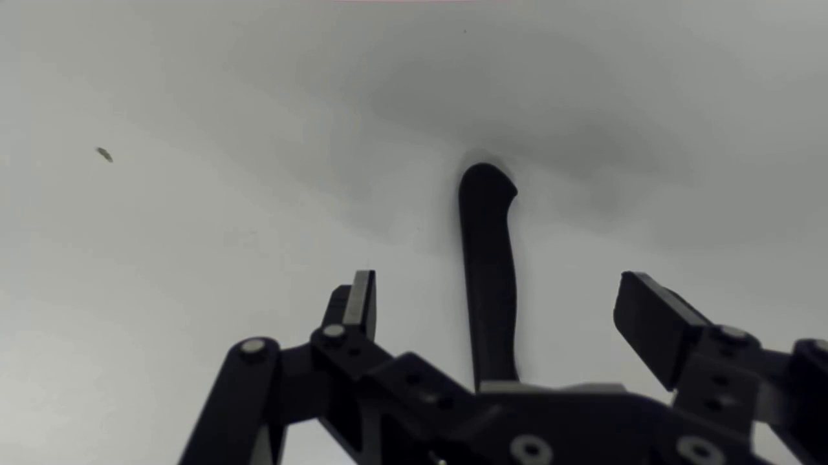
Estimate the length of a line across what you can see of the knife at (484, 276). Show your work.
Actual size ~ 2.1 cm
Edges: (465, 277), (514, 276)
Size in the image = sqrt((514 - 465)**2 + (277 - 276)**2) = 49 px
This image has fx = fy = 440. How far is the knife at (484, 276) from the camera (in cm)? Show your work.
Distance = focal length * actual size / size in the image = 440 * 2.1 / 49 = 18.9 cm
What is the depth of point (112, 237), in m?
0.184
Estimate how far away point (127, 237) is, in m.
0.184
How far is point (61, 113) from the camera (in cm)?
17.8
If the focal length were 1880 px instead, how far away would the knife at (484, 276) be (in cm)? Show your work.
Distance = focal length * actual size / size in the image = 1880 * 2.1 / 49 = 80.6 cm
